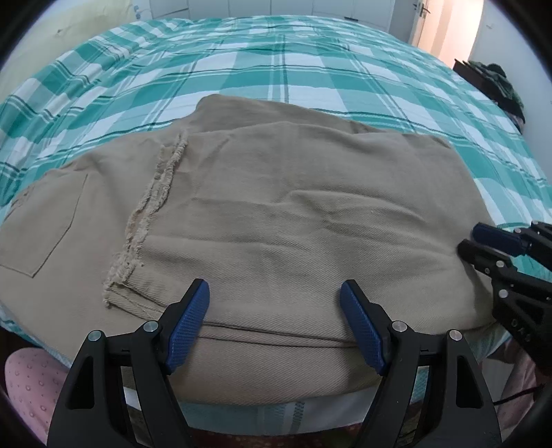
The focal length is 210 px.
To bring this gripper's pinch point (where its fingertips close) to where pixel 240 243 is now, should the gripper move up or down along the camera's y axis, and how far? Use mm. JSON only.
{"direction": "up", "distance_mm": 26}

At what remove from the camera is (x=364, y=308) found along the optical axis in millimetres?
85

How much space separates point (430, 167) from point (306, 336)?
0.183 metres

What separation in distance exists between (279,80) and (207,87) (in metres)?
0.115

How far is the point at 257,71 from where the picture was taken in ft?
0.961

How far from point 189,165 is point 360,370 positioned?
0.184 metres

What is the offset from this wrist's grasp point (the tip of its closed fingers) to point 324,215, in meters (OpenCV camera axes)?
(0.033, -0.043, 0.004)

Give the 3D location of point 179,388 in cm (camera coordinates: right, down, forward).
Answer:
(-4.9, 8.5, 8.0)

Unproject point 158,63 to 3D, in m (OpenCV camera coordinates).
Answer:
(-0.287, -0.410, 0.350)

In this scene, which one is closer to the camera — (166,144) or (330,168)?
(330,168)

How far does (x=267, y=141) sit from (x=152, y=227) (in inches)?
4.40

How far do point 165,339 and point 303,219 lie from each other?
0.103m

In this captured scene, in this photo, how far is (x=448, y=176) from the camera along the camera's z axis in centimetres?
15.1

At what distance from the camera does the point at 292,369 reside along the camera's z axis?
87 millimetres

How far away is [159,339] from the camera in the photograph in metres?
0.065

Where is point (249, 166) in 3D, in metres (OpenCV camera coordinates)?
(-0.018, -0.046, 0.156)

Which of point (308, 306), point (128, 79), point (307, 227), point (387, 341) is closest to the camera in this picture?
point (387, 341)

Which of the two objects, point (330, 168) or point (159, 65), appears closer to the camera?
point (330, 168)

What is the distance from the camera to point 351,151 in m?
0.160

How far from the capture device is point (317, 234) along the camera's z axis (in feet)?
0.424

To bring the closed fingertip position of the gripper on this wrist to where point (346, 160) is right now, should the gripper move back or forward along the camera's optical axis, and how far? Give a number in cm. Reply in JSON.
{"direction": "forward", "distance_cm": 2.4}

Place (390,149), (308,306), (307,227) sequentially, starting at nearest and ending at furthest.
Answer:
(308,306), (307,227), (390,149)

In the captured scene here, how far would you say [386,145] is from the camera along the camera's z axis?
162mm

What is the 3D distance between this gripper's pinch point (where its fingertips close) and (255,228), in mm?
36

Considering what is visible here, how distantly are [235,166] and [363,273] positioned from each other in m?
0.117

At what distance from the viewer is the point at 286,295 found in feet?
0.361

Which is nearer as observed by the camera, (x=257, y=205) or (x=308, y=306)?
(x=308, y=306)
